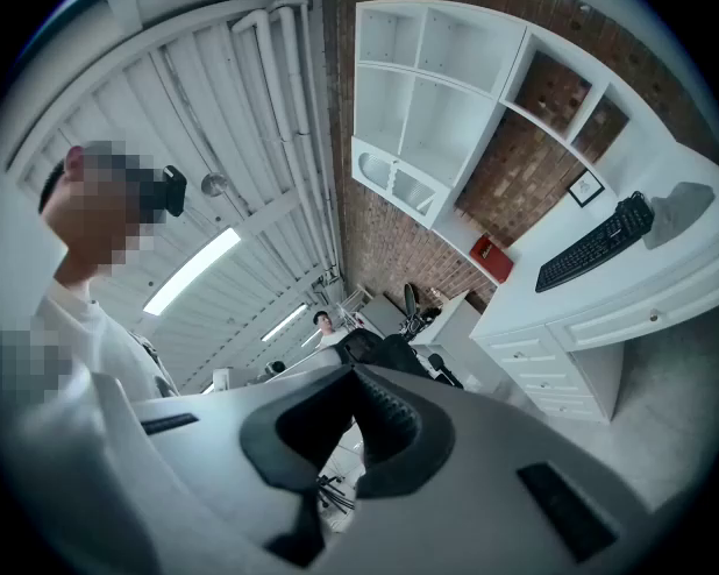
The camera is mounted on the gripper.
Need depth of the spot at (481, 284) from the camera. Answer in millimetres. Estimated at 1316 millimetres.
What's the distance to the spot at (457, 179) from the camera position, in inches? 25 inches.
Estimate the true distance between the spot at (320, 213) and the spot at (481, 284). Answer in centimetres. Approximately 192 centimetres.
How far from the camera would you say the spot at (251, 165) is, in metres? Somewhere near 1.34 metres.
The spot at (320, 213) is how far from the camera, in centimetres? Somewhere near 207 centimetres.
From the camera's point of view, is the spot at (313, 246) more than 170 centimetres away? yes
